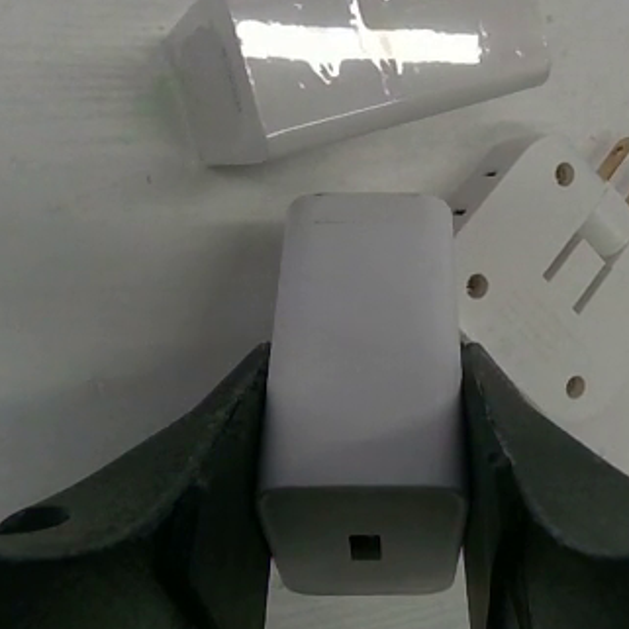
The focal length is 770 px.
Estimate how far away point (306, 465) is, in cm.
11.6
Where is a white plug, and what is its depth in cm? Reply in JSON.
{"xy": [571, 292], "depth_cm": 19.0}
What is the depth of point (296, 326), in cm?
13.1
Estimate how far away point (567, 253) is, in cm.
18.9
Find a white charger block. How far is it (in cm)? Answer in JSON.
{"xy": [300, 57], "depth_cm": 11.6}
